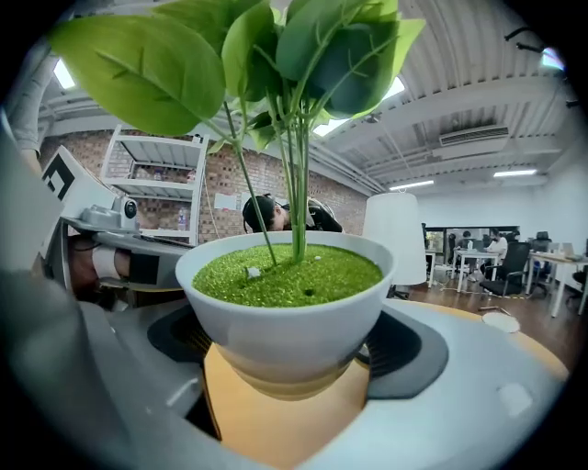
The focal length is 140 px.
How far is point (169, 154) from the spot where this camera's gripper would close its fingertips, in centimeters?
185.9

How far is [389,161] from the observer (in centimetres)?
274.8

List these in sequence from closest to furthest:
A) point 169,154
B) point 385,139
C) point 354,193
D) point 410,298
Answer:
point 169,154 → point 410,298 → point 385,139 → point 354,193

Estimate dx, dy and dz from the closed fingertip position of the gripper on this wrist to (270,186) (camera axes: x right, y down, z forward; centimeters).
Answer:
(-31.5, -74.5, 208.7)

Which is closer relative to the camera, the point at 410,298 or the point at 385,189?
the point at 410,298

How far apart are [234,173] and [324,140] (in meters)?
1.90

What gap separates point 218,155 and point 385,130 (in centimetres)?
246.2

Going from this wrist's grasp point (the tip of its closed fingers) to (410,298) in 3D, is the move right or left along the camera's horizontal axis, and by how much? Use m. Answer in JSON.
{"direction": "right", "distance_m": 1.978}

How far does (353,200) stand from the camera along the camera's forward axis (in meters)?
3.57

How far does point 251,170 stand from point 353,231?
290.4 centimetres

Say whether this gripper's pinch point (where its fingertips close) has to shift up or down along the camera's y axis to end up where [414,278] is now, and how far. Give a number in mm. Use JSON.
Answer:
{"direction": "down", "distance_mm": 39}

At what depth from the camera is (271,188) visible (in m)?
2.21

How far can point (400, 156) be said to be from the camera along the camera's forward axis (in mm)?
2530

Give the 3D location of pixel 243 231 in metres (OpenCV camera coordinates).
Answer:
(-0.683, 0.033, 1.951)

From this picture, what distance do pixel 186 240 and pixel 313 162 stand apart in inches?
103.48

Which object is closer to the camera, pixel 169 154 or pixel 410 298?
pixel 169 154

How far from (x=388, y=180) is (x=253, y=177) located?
4.39m

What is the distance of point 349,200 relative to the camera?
11.369ft

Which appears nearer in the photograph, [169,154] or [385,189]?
[169,154]

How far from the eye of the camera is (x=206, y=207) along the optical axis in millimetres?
1666

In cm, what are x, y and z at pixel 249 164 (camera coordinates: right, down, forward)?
(-62.9, -99.5, 198.8)

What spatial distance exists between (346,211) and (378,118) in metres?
2.36

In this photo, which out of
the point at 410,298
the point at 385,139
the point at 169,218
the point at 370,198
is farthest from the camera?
the point at 385,139

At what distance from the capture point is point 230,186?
1840 millimetres

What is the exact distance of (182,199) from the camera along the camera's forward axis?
1461 mm

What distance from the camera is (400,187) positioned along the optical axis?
10.196ft

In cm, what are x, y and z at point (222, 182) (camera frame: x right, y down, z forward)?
(-94.0, -65.8, 177.9)
